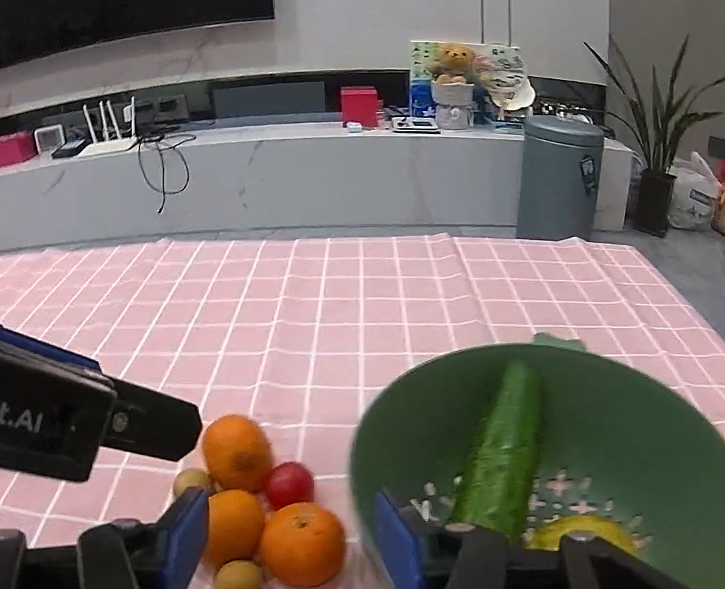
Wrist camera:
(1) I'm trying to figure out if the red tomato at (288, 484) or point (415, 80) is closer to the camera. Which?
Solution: red tomato at (288, 484)
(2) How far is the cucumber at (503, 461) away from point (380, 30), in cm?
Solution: 183.0
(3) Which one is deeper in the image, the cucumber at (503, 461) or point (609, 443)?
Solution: point (609, 443)
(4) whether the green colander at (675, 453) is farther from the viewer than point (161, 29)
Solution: Nope.
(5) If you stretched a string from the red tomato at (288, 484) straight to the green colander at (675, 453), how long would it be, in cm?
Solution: 21.8
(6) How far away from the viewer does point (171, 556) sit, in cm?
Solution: 8.9
